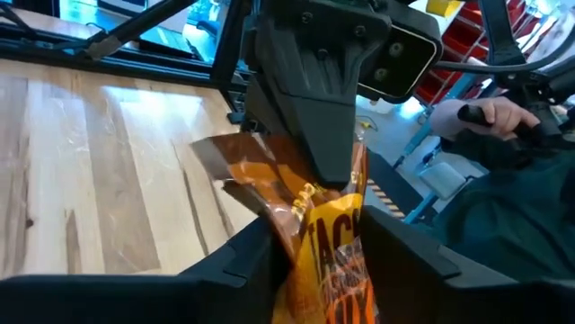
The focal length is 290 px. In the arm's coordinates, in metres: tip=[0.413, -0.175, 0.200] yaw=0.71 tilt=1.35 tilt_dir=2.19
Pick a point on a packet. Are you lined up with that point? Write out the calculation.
Packet: at (326, 289)
Where the gripper would land if lowered vertically: (316, 216)
Gap right in the image ≈ 0.003 m
Gap up in the image ≈ -0.027 m
Image right, in the arm's axes = (cos(yaw), sin(yaw)) = (cos(0.71), sin(0.71)) = (0.758, 0.652)
Image up, in the arm's axes = (-sin(yaw), cos(yaw)) = (-0.652, 0.758)
Move = gap right × image right + gap up × image up = 0.003 × (0.758, 0.652) + (-0.027) × (-0.652, 0.758) = (0.020, -0.019) m
Goal = tip + move = (0.413, -0.175) + (0.020, -0.019) = (0.433, -0.194) m
Length of the move = √(0.020² + (-0.019)²) = 0.028 m
Lined up (within 0.02 m)? 0.028 ≥ 0.02, so no
